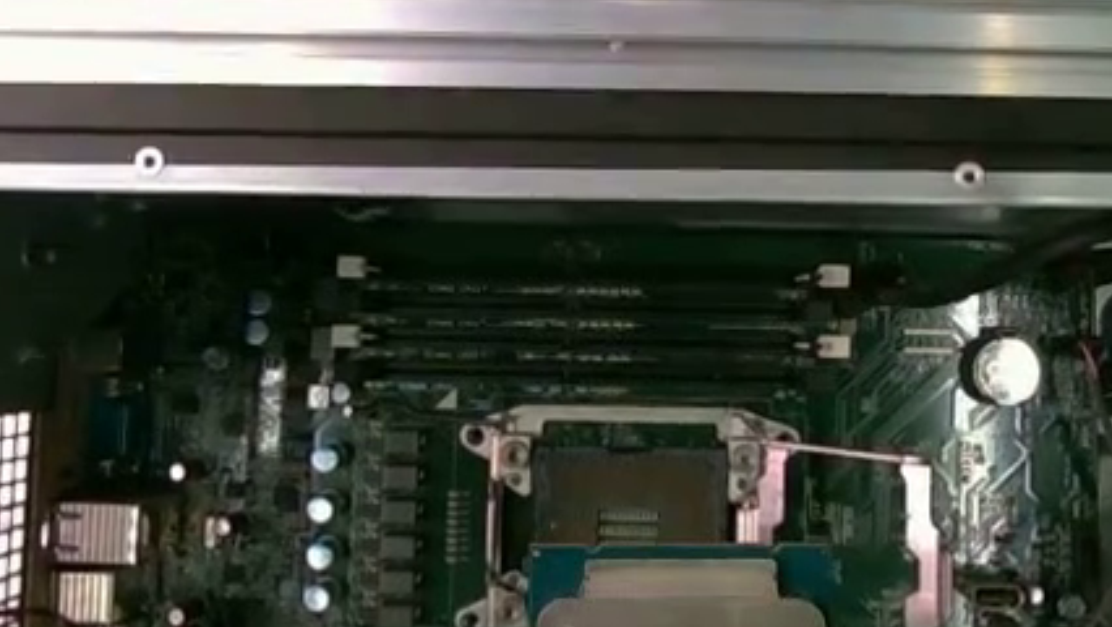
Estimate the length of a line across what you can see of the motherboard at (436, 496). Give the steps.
True size ≈ 30.4 cm
Edge pixels: (69, 492), (1095, 505)
Apparent size = √((1095 − 69)² + (505 − 492)²) = 1026 px
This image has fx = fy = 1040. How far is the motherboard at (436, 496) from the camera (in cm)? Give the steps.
Depth = focal length × true size / apparent size = 1040 × 30.4 / 1026 = 30.8 cm
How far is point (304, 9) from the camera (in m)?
0.35
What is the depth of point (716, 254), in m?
0.32
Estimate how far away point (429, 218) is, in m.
0.32
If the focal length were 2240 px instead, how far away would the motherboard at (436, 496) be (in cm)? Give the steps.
Depth = focal length × true size / apparent size = 2240 × 30.4 / 1026 = 66.4 cm
